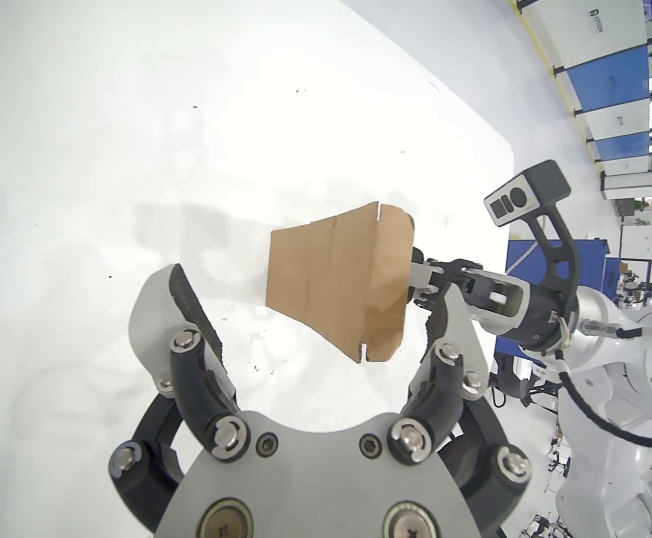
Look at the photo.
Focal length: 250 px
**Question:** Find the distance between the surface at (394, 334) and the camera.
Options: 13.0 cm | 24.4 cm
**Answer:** 13.0 cm

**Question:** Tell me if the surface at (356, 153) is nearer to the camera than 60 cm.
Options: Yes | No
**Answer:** Yes

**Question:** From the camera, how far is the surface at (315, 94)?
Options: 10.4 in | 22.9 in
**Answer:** 10.4 in

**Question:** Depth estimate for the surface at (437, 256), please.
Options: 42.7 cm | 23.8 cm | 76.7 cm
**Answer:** 42.7 cm

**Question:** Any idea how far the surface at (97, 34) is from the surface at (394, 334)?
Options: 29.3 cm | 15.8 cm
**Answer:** 29.3 cm

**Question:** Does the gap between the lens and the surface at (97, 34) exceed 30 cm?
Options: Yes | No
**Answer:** No

